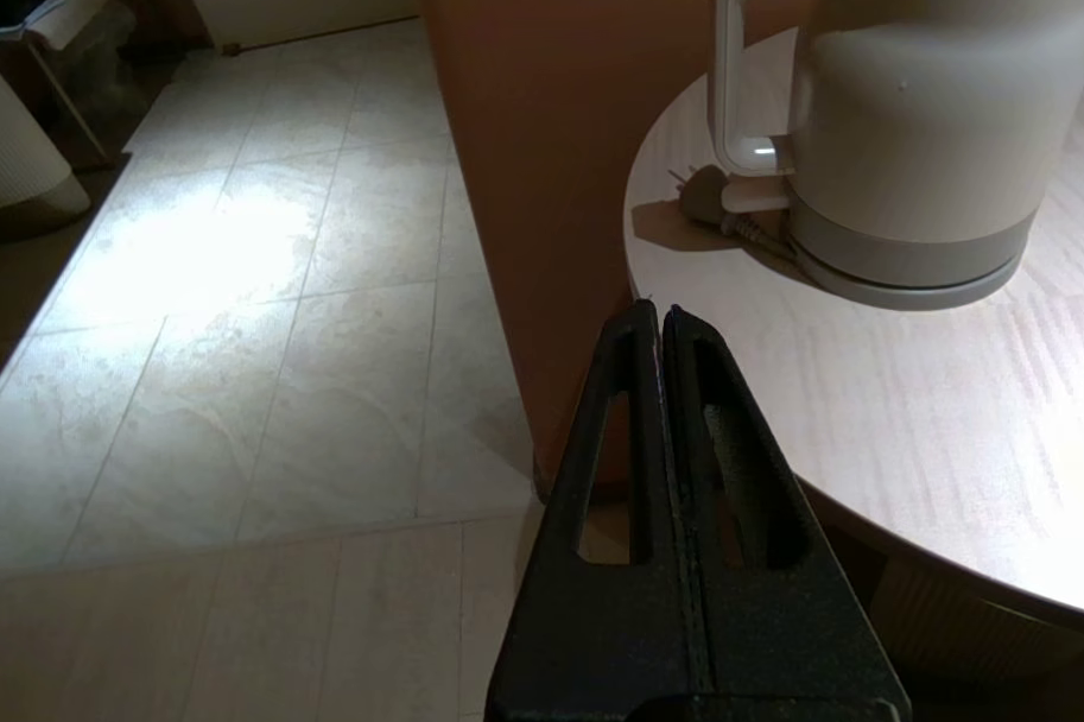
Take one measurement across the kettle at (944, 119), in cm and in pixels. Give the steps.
Actual span ≈ 17.6 cm
Edge pixels: (709, 119), (1072, 119)
Apparent span = 1072 - 709 = 363 px
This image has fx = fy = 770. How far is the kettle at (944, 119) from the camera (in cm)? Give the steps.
Distance = focal length × actual span / apparent span = 770 × 17.6 / 363 = 37.3 cm
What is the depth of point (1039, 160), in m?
0.378
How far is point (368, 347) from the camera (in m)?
1.556
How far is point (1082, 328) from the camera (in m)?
0.397
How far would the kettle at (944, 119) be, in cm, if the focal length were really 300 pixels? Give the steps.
Distance = focal length × actual span / apparent span = 300 × 17.6 / 363 = 14.5 cm
